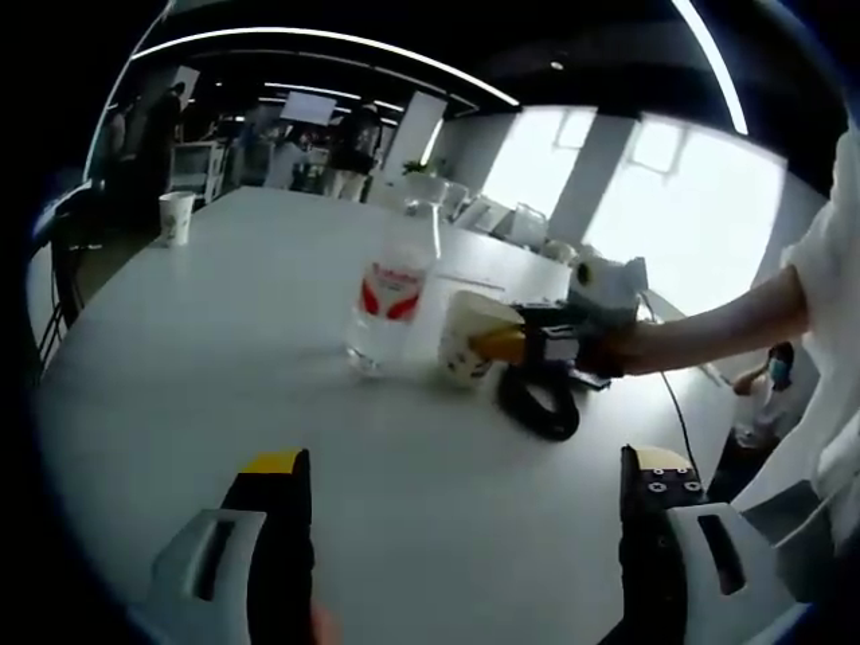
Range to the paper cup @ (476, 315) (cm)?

25.3 centimetres from the camera.

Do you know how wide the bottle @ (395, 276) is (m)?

Looks like 0.045 metres.

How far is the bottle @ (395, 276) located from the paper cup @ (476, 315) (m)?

The distance is about 0.084 metres.

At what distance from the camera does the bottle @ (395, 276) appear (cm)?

Its depth is about 20.2 centimetres.

